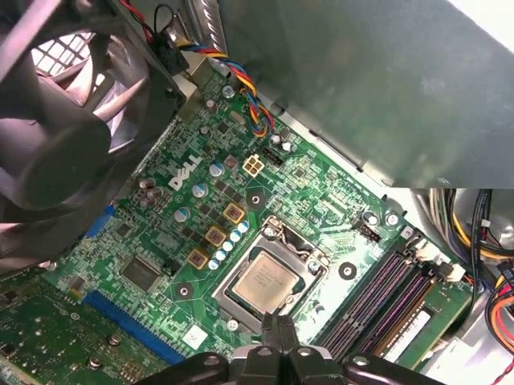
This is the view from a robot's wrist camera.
(1) Is the CPU socket located at (281, 266) more than 120 millimeters in width?
Solution: No.
(2) Which object lies further away from the lens, the fan located at (77, 132) or the CPU socket located at (281, 266)?
Solution: The CPU socket.
(3) How far is the fan located at (77, 132) from the CPU socket located at (281, 266)?
Solution: About 140 millimeters.
